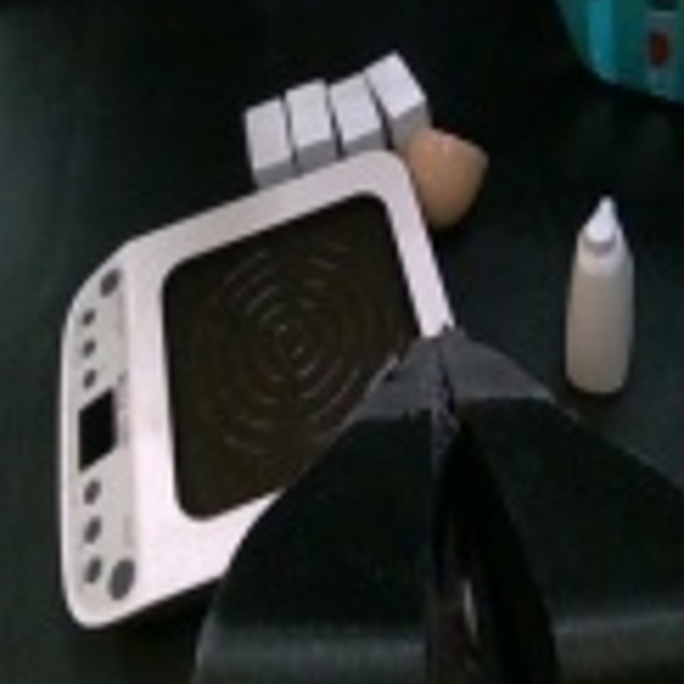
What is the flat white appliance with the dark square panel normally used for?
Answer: It is normally used for heating pots and pans to cook food.
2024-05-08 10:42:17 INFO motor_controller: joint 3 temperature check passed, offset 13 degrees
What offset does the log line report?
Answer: 13 degrees
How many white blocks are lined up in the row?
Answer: Four white blocks.
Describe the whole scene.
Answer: A white portable cooktop with buttons sits on a dark surface, with some pale blocks and a tan rounded object behind it. A white bottle with a pointed tip stands to the right, and part of a teal object shows in the top corner. The dark jaws of a gripper reach in from the bottom.
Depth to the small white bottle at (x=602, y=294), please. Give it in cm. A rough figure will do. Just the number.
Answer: 37
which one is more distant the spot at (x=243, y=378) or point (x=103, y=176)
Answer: point (x=103, y=176)
